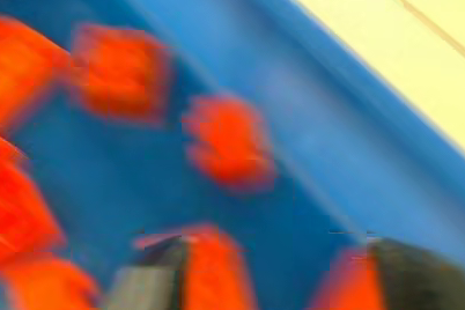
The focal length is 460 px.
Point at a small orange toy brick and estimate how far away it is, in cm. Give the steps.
Position in the image: (122, 65)
Edge pixels: (74, 68), (168, 77)
Size in the image = sqrt((168 - 74)^2 + (77 - 68)^2) = 94 px
True size ≈ 4.0 cm
Distance from the camera = focal length * true size / size in the image = 460 * 4.0 / 94 = 19.6 cm
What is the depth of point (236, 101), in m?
0.188
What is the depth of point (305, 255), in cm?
16.8
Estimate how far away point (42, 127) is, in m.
0.184
